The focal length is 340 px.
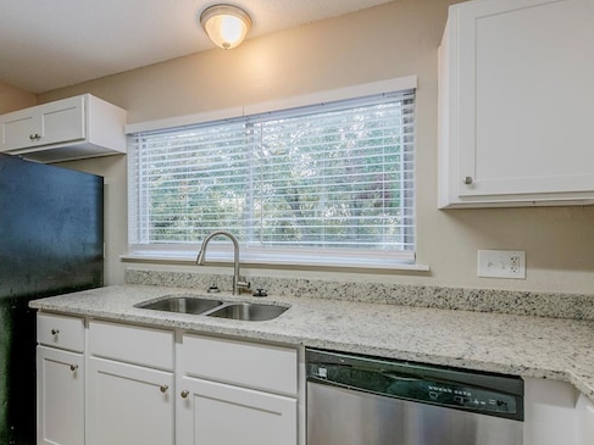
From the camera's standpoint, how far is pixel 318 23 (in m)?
1.85

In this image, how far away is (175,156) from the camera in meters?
2.14

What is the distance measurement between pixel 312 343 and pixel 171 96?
1815 mm

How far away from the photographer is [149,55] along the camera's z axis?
6.84 ft

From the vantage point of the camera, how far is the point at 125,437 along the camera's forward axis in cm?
140

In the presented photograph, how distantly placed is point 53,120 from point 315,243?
6.06 feet

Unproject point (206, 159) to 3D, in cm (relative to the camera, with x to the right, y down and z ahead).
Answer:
(-58, -40, 207)

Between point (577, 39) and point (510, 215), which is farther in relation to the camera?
point (510, 215)

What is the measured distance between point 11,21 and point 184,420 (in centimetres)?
219

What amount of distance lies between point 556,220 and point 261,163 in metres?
1.39

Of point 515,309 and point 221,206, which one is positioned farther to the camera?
point 221,206

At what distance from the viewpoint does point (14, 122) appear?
2.14 metres

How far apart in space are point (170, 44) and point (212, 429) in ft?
6.78

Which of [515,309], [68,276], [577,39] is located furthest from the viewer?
[68,276]

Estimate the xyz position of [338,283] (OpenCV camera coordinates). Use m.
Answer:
(0.20, 0.31, 1.75)

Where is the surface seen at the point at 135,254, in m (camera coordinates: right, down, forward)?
(-1.11, 0.22, 2.18)

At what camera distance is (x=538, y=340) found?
1175 mm

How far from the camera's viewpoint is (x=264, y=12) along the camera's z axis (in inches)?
68.7

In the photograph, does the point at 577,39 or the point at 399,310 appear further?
the point at 399,310

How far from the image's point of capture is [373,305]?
1657 mm

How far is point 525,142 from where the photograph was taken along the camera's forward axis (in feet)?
4.17

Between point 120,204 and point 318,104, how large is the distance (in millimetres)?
1500

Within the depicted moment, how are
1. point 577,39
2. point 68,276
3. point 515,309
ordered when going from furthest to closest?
point 68,276
point 515,309
point 577,39
